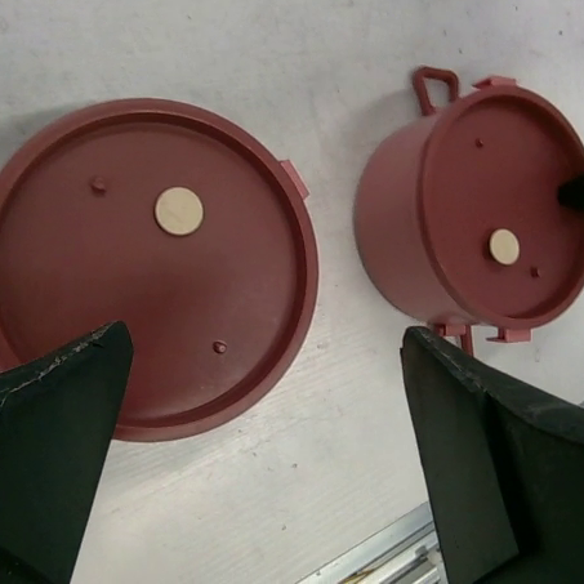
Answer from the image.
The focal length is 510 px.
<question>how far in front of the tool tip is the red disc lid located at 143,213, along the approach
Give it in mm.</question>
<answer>79 mm</answer>
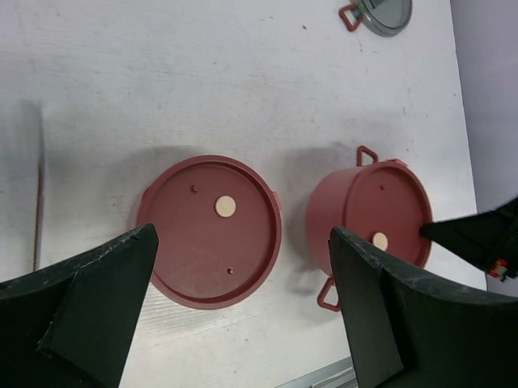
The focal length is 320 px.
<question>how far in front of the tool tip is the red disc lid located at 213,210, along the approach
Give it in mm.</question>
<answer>104 mm</answer>
